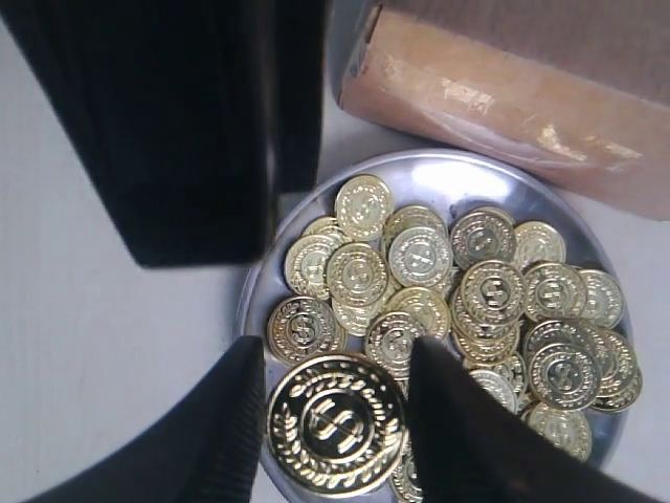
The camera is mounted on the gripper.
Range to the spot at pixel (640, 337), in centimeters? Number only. 28
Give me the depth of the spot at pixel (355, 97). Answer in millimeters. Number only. 259
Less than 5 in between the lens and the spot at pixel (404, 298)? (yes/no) No
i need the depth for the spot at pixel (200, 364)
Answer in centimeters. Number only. 26
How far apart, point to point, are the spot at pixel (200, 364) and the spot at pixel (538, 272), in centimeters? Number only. 18
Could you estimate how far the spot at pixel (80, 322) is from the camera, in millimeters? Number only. 261
